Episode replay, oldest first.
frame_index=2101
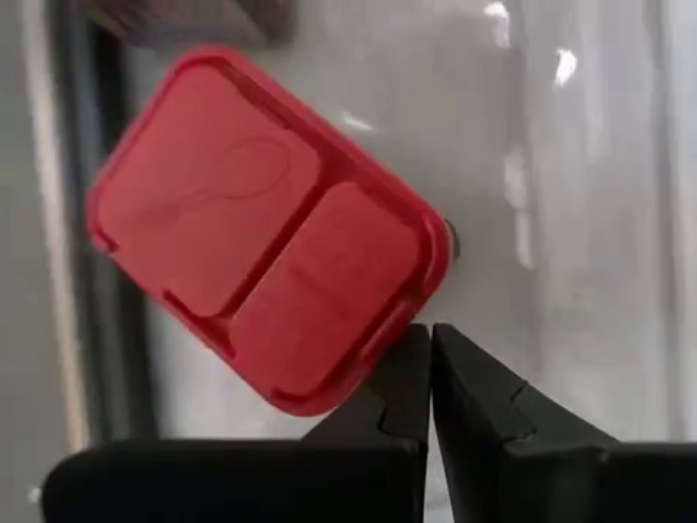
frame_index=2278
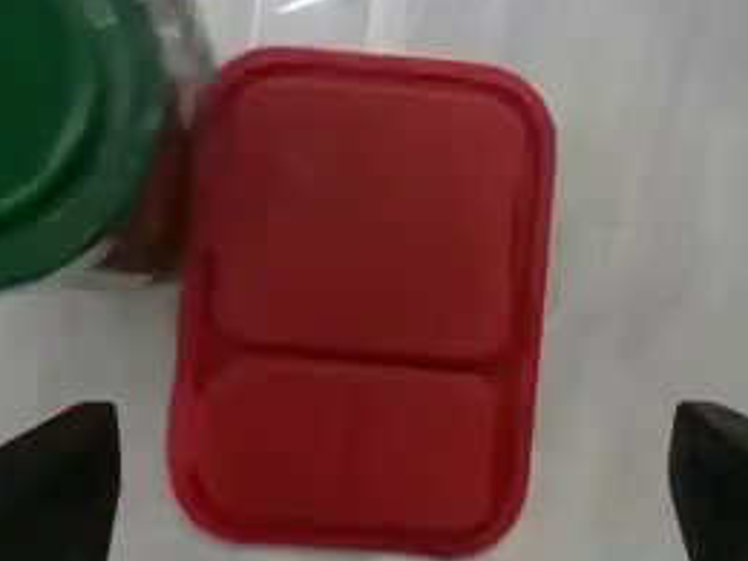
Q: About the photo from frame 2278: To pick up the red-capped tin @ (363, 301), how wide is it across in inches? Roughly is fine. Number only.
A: 2
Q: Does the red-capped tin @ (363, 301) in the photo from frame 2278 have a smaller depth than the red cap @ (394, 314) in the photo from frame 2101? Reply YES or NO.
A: NO
